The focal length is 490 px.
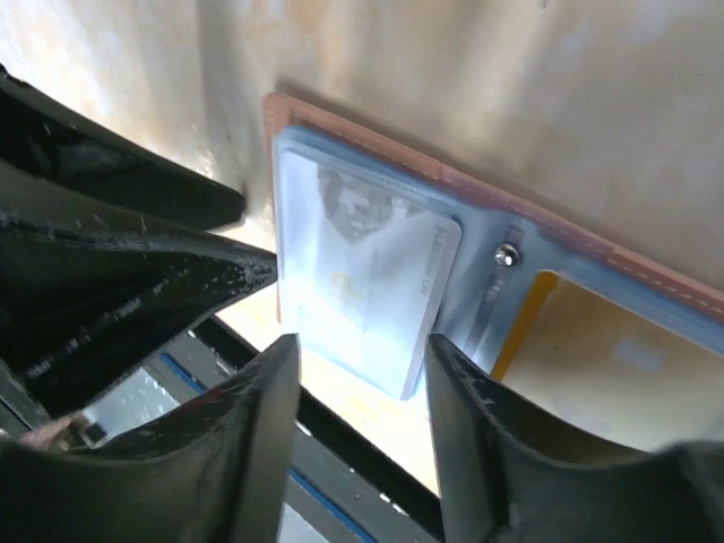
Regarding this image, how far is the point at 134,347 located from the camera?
0.148 meters

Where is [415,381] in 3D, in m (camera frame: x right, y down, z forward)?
(0.018, 0.038, 0.166)

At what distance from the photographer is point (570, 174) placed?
10.2cm

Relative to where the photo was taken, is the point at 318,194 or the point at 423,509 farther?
the point at 423,509

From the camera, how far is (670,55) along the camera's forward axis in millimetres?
81

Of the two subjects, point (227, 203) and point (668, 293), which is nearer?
point (668, 293)

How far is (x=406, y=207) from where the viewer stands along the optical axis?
124mm

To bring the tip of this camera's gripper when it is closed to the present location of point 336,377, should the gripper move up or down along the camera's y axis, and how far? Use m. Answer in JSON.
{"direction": "down", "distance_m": 0.025}

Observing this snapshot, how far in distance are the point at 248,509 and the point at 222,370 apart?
226mm

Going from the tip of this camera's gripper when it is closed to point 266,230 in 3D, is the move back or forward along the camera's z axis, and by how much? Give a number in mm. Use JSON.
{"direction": "forward", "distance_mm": 39}

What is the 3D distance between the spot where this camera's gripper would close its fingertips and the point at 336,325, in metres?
0.024

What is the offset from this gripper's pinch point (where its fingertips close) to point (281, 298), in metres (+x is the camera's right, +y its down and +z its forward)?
(-0.030, -0.012, 0.034)

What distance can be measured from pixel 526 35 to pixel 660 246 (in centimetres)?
5.0

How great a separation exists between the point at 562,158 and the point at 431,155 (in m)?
0.033

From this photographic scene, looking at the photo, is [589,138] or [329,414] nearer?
[589,138]

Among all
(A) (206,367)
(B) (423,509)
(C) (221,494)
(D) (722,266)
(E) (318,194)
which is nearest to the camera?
(C) (221,494)

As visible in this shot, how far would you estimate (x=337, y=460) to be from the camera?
0.267 meters

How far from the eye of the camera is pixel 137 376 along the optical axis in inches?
16.87

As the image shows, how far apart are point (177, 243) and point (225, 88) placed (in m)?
0.056

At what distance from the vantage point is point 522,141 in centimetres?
10.5

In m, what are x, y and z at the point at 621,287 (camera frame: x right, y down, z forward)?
(0.054, 0.003, 0.100)

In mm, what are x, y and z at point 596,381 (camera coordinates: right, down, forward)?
(58, 27, 117)

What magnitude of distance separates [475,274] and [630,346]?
0.127 feet

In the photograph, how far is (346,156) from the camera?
128 mm

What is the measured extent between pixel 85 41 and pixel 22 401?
14.4 cm

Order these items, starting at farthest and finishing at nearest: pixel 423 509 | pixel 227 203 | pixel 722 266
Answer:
pixel 423 509 → pixel 227 203 → pixel 722 266

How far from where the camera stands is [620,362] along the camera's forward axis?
110 millimetres
